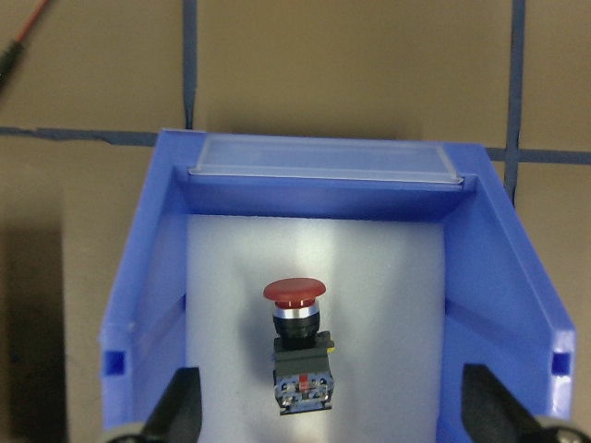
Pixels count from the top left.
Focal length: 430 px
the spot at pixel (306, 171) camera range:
25.1 cm
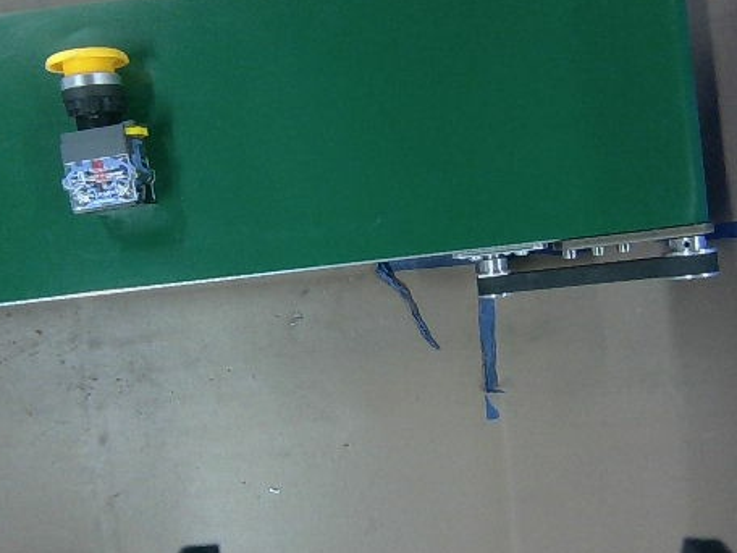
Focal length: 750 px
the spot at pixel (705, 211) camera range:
38.4 cm
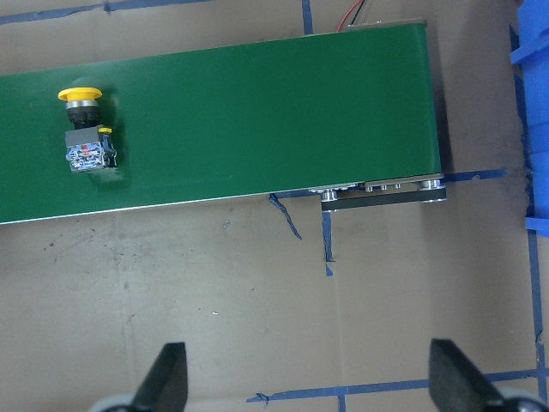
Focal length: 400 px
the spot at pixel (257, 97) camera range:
40.0 cm
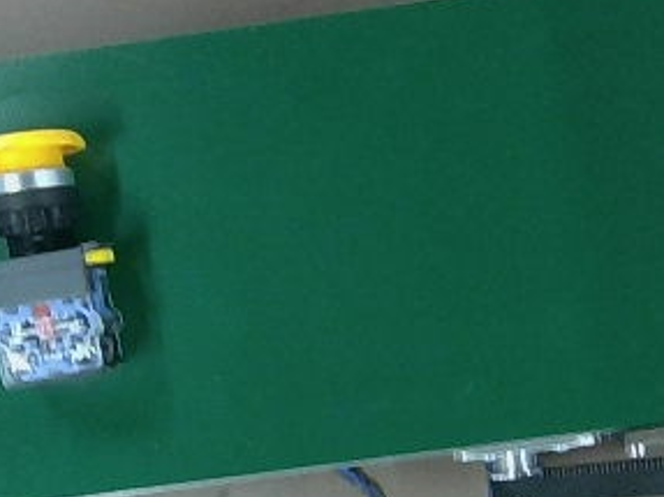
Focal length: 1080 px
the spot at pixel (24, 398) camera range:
36.2 cm
